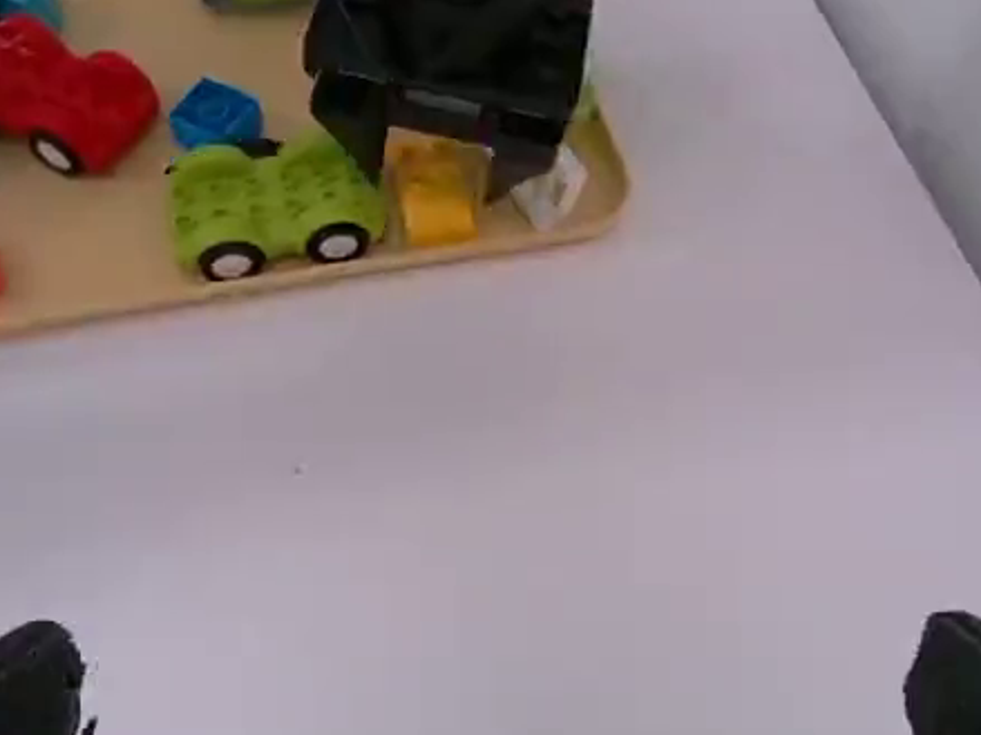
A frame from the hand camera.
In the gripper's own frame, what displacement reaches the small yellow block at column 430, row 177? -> Left by 0.033 m, down by 0.039 m and forward by 0.343 m
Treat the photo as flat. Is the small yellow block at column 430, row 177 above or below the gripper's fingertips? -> Above
